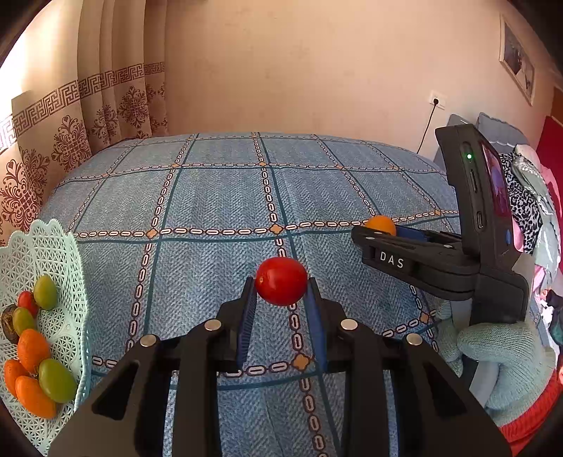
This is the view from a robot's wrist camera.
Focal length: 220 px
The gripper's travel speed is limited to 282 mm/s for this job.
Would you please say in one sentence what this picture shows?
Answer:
A black two-fingered gripper holds a round red item over a bed, with a pale basket of fruit-like items at the left.
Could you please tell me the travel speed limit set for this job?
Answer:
282 mm/s
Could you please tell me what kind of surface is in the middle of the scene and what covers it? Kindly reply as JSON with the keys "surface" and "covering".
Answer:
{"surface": "bed", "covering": "blue patterned fabric"}
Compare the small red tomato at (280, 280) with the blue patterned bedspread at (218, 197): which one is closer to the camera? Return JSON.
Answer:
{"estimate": "small red tomato"}
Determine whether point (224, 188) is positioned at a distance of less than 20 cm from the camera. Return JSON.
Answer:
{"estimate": false}
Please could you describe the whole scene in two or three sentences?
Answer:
The view is of a bedroom, with a bed under a blue patterned cover and a beige curtain at the back left. A black gripper holds a shiny red round object in the foreground, and a pale basket with red, orange and green items sits at the left edge. Another black robotic arm and gripper, near a small orange object, is on the right.
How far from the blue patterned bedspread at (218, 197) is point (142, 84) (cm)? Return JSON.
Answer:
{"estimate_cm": 57.2}
